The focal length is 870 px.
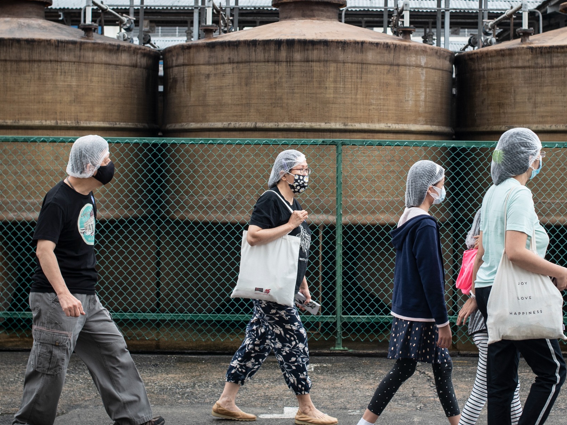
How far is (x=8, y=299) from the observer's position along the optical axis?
8490 mm

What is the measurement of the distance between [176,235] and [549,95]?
151 inches

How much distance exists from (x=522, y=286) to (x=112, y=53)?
5.63 m

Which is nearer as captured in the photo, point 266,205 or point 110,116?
point 266,205

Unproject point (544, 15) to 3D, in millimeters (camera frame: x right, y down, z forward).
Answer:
(5462, -4154, 17683)

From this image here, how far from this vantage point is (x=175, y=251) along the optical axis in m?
8.64

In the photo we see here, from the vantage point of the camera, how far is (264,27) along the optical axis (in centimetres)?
850

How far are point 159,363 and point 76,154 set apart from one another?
9.51ft

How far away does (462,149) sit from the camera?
8.40m

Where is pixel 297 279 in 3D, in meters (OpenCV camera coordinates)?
(0.09, 0.41, 5.31)

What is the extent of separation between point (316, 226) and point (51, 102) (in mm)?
2721

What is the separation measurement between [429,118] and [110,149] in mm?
3068

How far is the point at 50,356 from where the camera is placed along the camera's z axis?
475 centimetres

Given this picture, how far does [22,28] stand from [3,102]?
842 mm

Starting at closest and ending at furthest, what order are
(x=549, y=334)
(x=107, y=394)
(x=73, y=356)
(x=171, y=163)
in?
1. (x=549, y=334)
2. (x=107, y=394)
3. (x=73, y=356)
4. (x=171, y=163)

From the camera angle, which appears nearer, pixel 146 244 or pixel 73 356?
pixel 73 356

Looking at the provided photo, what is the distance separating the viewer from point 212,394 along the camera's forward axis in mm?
6203

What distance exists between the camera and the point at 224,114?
8165 mm

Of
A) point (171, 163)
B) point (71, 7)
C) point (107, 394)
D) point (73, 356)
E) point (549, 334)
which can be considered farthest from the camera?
point (71, 7)

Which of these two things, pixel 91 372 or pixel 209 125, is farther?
pixel 209 125

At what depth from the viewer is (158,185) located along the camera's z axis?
8.73m

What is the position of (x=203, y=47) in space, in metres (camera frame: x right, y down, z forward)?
(-0.74, -1.54, 8.18)

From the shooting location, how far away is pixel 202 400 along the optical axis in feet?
19.8
